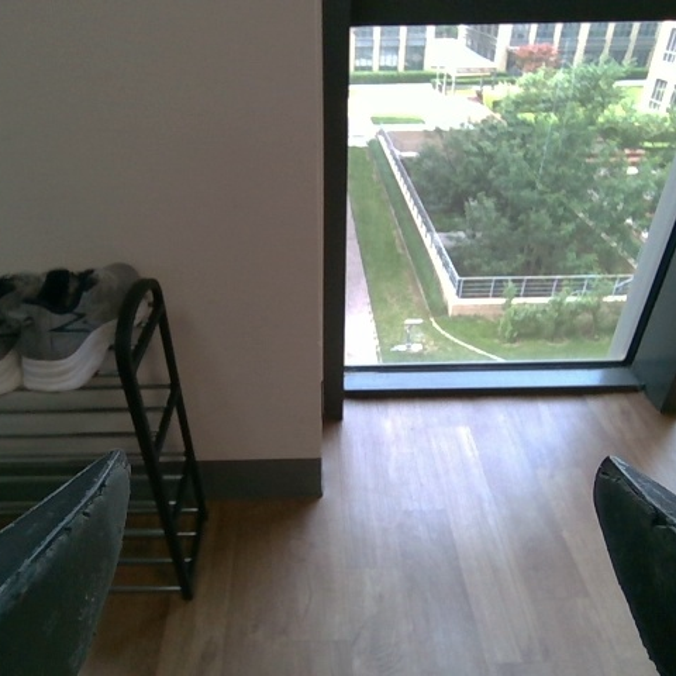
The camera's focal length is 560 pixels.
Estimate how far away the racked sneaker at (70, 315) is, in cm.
63.9
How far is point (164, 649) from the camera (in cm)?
84.6
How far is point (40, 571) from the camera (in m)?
0.071
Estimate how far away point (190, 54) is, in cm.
58.8
